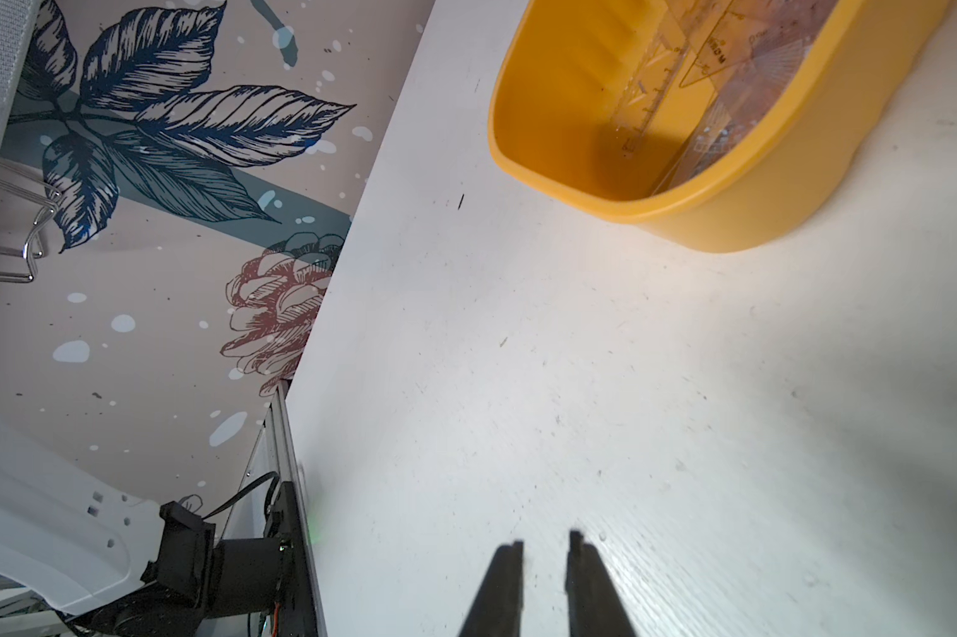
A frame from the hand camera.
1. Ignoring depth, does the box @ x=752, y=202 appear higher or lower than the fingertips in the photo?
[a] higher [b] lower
a
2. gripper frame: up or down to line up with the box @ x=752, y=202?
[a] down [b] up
b
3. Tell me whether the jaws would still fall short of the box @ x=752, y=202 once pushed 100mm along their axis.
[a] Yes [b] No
b
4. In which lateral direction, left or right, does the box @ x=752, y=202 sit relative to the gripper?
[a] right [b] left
a
